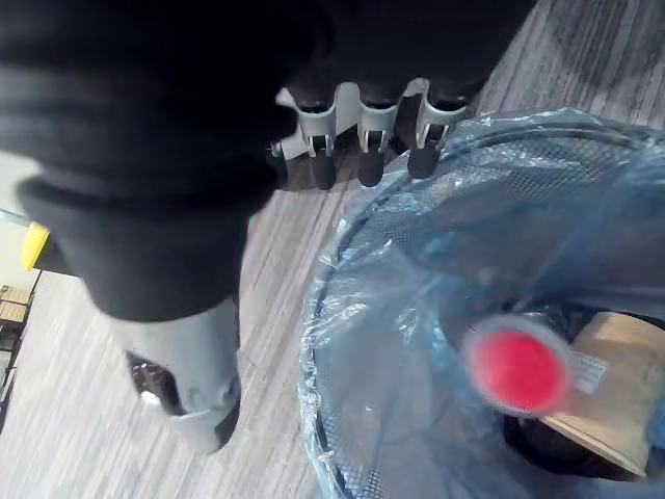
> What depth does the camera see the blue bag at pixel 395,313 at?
about 24.1 cm
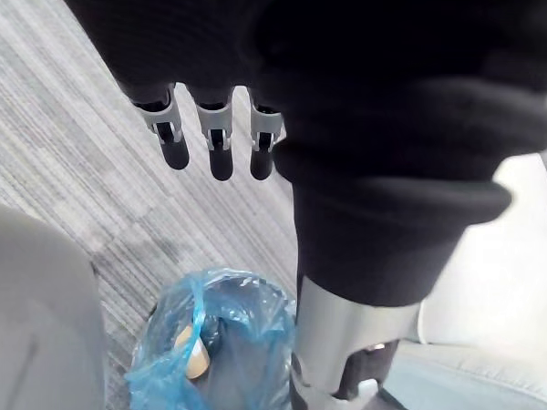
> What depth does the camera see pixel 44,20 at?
about 53.1 cm
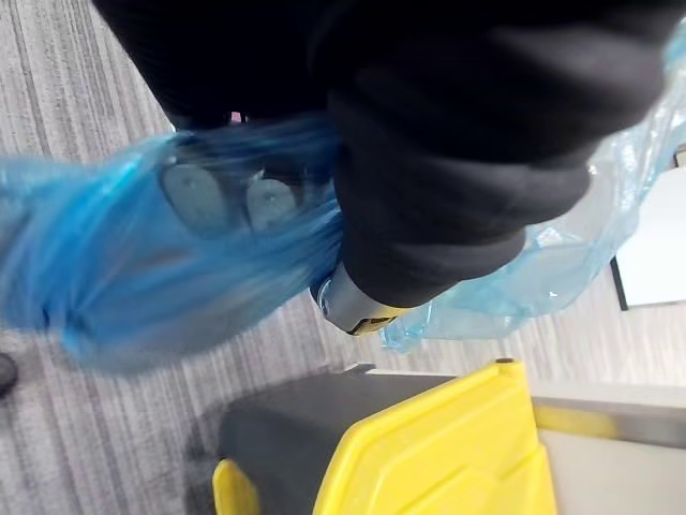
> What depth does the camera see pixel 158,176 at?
about 8.7 cm
